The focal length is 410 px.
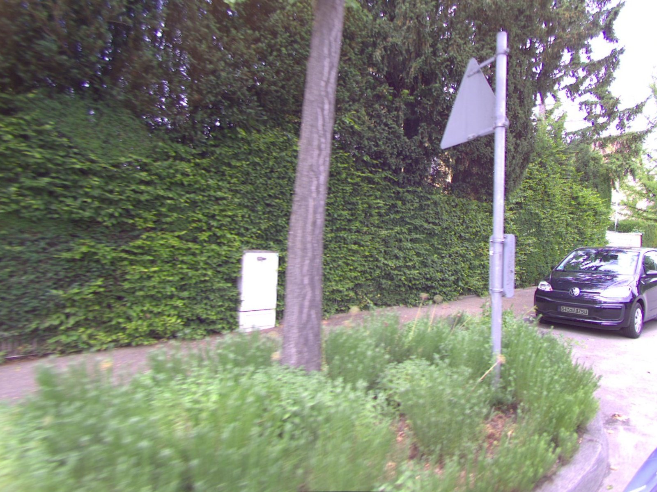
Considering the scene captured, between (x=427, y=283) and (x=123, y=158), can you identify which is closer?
(x=123, y=158)

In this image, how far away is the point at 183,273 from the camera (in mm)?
5416

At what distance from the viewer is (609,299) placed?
251 inches

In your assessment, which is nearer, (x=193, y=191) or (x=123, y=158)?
(x=123, y=158)

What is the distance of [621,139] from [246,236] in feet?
51.1

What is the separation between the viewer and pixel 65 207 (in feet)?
14.7

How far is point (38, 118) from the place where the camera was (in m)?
4.33

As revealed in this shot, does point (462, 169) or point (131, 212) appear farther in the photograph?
point (462, 169)

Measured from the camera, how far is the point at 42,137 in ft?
14.4

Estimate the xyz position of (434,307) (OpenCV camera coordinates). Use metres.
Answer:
(2.12, 1.18, 8.06)

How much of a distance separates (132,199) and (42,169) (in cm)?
88

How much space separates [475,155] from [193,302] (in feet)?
20.0

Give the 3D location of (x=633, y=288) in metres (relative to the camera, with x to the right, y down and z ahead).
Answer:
(4.95, 0.67, 6.39)

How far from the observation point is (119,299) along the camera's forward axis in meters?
5.15

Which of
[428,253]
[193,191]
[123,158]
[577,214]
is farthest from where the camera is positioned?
[577,214]

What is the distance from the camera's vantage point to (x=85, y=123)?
180 inches

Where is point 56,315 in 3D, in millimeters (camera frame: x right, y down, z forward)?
(-2980, 737, 4627)

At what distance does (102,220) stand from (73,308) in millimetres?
989

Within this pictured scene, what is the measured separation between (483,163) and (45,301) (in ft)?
26.2

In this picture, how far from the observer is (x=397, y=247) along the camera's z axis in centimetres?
795

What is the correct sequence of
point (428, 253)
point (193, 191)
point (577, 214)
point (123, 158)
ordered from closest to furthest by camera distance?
point (123, 158) < point (193, 191) < point (428, 253) < point (577, 214)

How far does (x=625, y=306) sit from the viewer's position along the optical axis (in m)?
6.24

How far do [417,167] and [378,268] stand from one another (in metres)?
2.04
